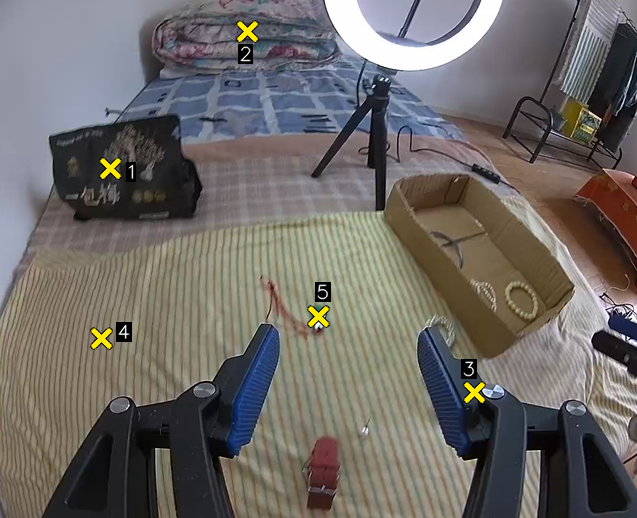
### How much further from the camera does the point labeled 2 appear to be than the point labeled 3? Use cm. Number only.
75.6

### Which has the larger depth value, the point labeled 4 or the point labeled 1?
point labeled 1

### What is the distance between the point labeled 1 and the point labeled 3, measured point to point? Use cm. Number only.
44.2

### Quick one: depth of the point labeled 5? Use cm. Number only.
31.5

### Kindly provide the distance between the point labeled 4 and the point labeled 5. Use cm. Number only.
24.8

